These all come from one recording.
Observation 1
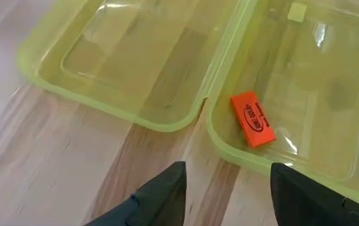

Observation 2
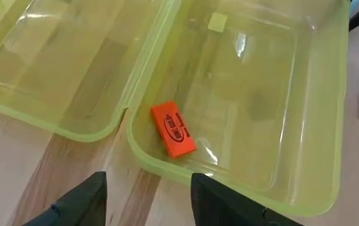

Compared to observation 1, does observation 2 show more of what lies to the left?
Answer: No.
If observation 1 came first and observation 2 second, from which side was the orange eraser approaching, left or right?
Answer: Right.
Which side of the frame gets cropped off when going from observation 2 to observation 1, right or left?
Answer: Right.
